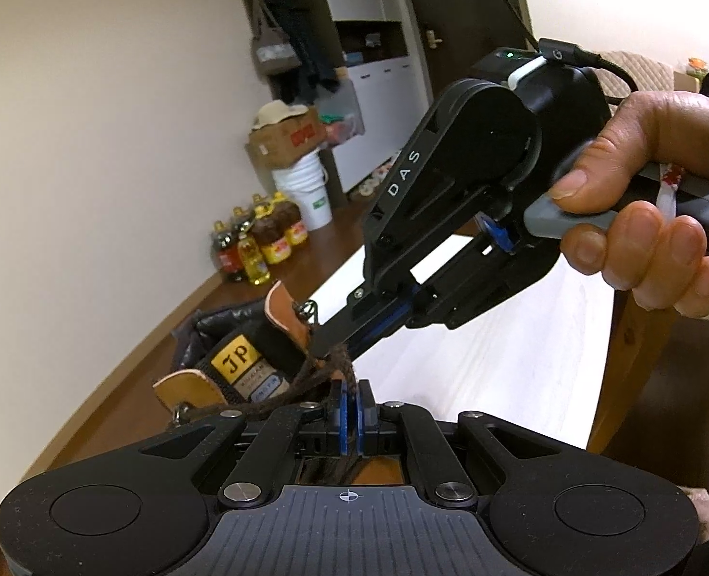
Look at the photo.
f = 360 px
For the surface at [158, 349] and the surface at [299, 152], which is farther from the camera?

The surface at [299, 152].

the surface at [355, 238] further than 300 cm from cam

No.

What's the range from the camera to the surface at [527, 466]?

Roughly 6 cm.

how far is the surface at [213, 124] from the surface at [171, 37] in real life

Roughly 57 cm.

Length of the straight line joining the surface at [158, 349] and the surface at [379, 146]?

Roughly 199 cm.

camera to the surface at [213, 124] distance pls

Roughly 170 cm.

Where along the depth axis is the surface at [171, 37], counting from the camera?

Roughly 132 cm.

